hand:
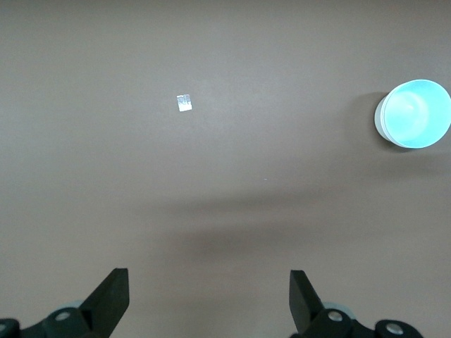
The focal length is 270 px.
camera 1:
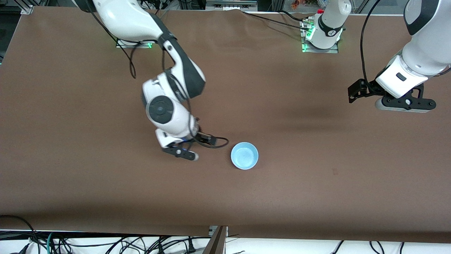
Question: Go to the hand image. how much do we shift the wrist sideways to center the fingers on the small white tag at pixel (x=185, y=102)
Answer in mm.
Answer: 72 mm left.

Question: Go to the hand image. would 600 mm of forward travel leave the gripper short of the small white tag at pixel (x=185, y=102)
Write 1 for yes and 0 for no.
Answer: 0

